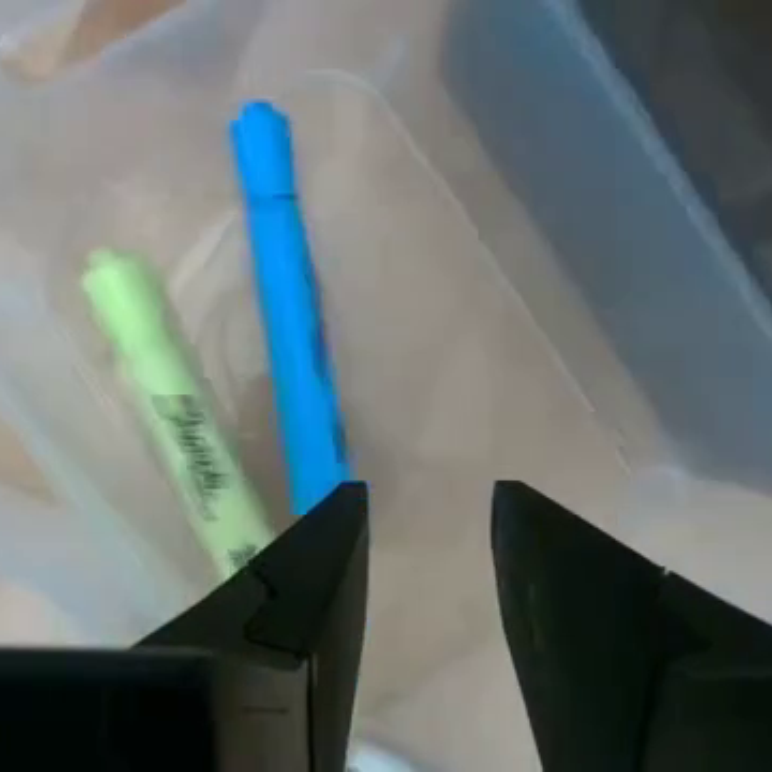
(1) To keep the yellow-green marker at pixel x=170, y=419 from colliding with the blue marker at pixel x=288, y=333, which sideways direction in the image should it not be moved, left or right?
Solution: right
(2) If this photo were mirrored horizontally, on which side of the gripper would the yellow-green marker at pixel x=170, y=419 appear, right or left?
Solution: right
